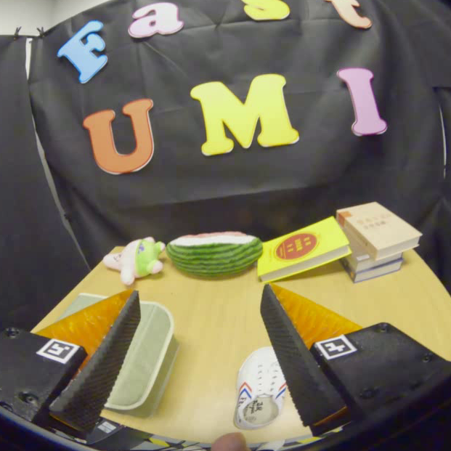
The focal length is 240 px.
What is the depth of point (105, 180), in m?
1.018
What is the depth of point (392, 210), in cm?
77.7
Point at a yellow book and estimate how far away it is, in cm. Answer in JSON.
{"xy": [309, 247], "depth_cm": 62.0}
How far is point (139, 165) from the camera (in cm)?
96.3
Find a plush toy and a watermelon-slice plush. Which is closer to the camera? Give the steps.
Plush toy: at (138, 263), depth ≈ 73.7 cm
Watermelon-slice plush: at (215, 254), depth ≈ 66.0 cm
Depths: 66.0 < 73.7
Closer: watermelon-slice plush
